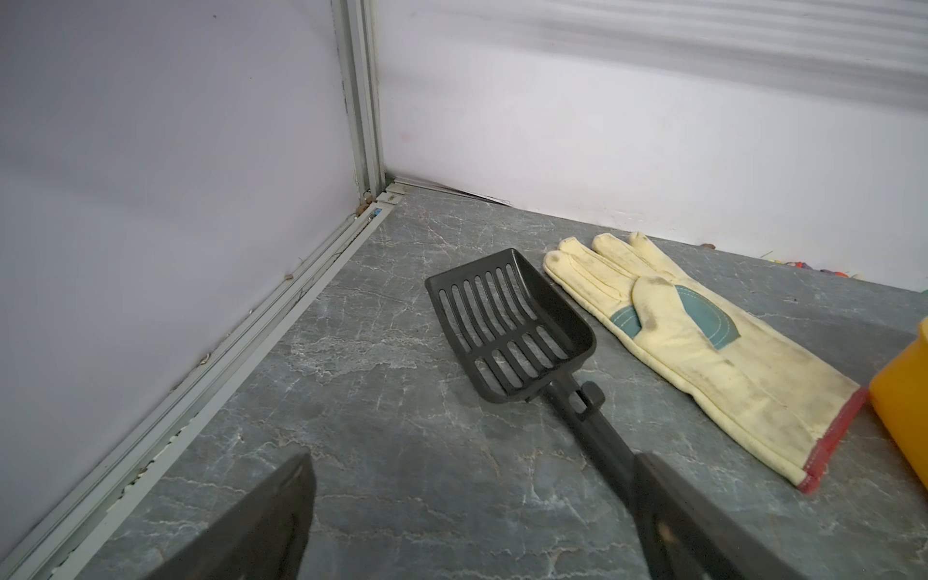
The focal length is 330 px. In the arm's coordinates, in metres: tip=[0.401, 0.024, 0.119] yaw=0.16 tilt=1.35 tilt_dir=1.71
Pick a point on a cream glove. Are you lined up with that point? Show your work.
Cream glove: at (702, 351)
Spot straight below the gripper: (451, 570)
Error right in the picture ≈ 0.191 m
Error up in the picture ≈ 0.125 m
Picture right, in the arm's axes = (cos(yaw), sin(yaw)) = (cos(0.16), sin(0.16)) = (0.987, 0.159)
Picture up, in the arm's axes = (-sin(yaw), cos(yaw)) = (-0.159, 0.987)
Move = error right · picture right + error up · picture up = 0.191 · (0.987, 0.159) + 0.125 · (-0.159, 0.987) = (0.169, 0.154) m
Goal = tip + move = (0.401, 0.024) + (0.169, 0.154) = (0.570, 0.178) m
Length of the move = √(0.169² + 0.154²) = 0.229 m
Lined up (within 0.02 m)? 0.229 ≥ 0.02, so no
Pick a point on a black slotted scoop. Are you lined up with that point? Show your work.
Black slotted scoop: at (507, 326)
Spot straight below the gripper: (451, 570)
Error right in the picture ≈ 0.043 m
Error up in the picture ≈ 0.151 m
Picture right, in the arm's axes = (cos(yaw), sin(yaw)) = (cos(0.16), sin(0.16)) = (0.987, 0.159)
Picture up, in the arm's axes = (-sin(yaw), cos(yaw)) = (-0.159, 0.987)
Move = error right · picture right + error up · picture up = 0.043 · (0.987, 0.159) + 0.151 · (-0.159, 0.987) = (0.018, 0.156) m
Goal = tip + move = (0.401, 0.024) + (0.018, 0.156) = (0.419, 0.180) m
Length of the move = √(0.018² + 0.156²) = 0.157 m
Lined up (within 0.02 m)? 0.157 ≥ 0.02, so no
